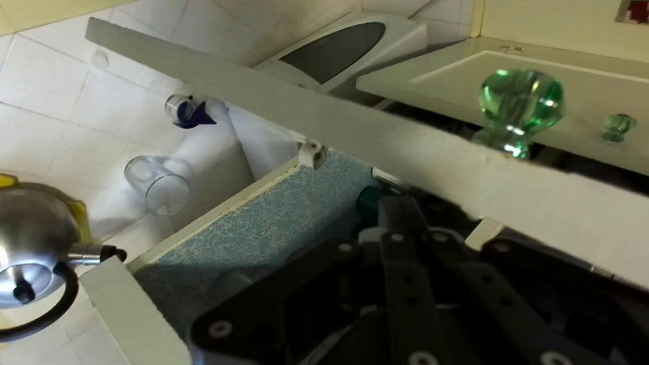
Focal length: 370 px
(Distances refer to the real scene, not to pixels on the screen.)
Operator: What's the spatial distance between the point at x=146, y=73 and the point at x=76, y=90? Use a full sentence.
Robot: Measured point to point, the point at x=146, y=73 and the point at x=76, y=90 are 12.5 cm apart.
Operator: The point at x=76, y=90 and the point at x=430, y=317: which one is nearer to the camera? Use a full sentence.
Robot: Depth-wise, of the point at x=76, y=90 and the point at x=430, y=317, the nearer is the point at x=430, y=317.
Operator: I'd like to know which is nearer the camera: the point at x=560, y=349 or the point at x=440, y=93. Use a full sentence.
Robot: Of the point at x=560, y=349 and the point at x=440, y=93, the camera is closer to the point at x=560, y=349.
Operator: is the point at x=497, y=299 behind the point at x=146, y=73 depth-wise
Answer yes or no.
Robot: No.
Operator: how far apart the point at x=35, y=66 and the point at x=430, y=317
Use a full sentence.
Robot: The straight-line distance between the point at x=35, y=66 and the point at x=430, y=317 is 74.5 cm.
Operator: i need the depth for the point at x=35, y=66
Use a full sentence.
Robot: The distance between the lens and the point at x=35, y=66 is 59.8 cm.
